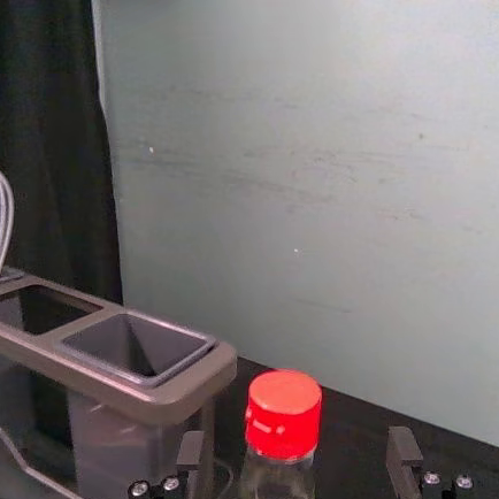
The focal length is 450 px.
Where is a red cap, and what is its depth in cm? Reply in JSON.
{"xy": [283, 411], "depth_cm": 16.4}
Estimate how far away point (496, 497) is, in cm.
35.3
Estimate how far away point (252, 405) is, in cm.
17.2
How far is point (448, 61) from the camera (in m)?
0.598
